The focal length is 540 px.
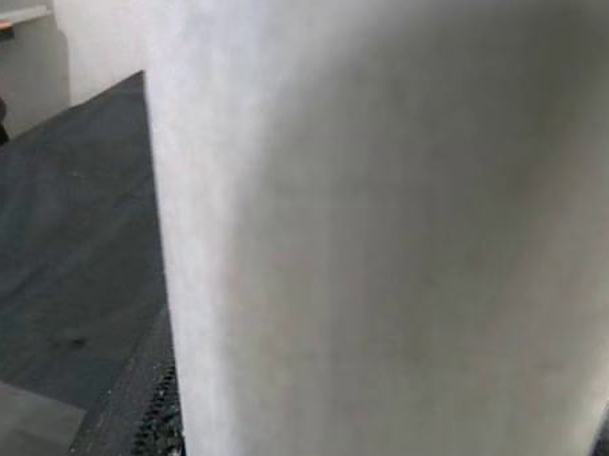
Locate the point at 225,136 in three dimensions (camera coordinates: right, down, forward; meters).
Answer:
(-0.007, -0.008, 0.049)

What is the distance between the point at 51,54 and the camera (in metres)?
0.862

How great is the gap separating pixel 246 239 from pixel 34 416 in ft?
0.692

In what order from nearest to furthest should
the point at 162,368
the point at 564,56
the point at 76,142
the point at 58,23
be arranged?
1. the point at 564,56
2. the point at 162,368
3. the point at 76,142
4. the point at 58,23

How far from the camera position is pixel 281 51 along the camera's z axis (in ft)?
0.146

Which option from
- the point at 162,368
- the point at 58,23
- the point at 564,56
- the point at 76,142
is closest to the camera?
the point at 564,56

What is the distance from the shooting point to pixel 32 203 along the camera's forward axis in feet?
1.209

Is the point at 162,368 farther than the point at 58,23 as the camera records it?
No

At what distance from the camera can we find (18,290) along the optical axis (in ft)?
0.945

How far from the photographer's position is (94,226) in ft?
1.134

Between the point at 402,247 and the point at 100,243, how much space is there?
0.310 meters

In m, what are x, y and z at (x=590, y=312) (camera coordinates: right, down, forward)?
(0.028, 0.008, 0.054)

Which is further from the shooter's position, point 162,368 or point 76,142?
point 76,142

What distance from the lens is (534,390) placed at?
0.056 meters

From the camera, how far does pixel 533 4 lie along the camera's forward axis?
42 millimetres

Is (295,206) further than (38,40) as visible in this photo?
No

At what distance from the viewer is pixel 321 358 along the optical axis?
0.054 metres

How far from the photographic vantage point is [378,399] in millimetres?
55

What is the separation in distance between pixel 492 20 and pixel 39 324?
275 millimetres

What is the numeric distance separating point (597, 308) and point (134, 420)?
0.052 metres

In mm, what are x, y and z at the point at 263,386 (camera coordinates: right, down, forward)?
(-4, 17, 56)
